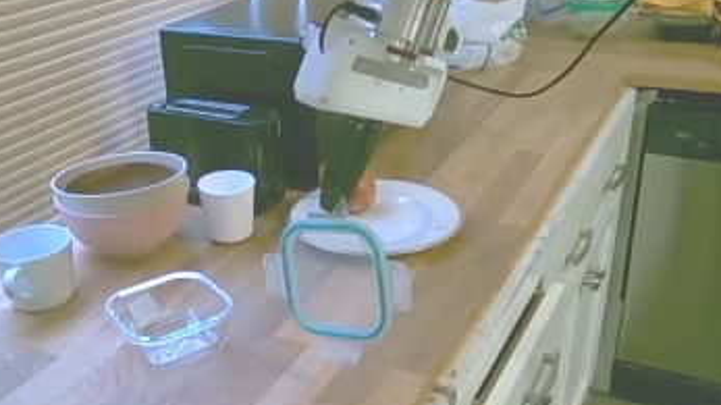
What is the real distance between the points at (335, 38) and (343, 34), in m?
0.008
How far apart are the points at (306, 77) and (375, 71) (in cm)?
7.6
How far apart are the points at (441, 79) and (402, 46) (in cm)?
10.0
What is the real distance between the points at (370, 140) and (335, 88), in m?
0.103
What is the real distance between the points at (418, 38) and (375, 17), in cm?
4.4
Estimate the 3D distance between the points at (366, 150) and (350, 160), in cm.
2.5
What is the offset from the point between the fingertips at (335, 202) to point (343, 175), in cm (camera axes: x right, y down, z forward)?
0.6, -2.5, -2.4
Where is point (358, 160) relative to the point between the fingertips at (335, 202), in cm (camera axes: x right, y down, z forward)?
2.1, -4.0, -2.0
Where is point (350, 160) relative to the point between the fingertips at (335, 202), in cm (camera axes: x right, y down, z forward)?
1.2, -3.9, -3.1
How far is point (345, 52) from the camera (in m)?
0.713
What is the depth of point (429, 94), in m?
0.841
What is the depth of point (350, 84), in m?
0.736
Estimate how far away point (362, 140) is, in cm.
79.9
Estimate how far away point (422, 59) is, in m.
0.797
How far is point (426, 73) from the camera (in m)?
0.827
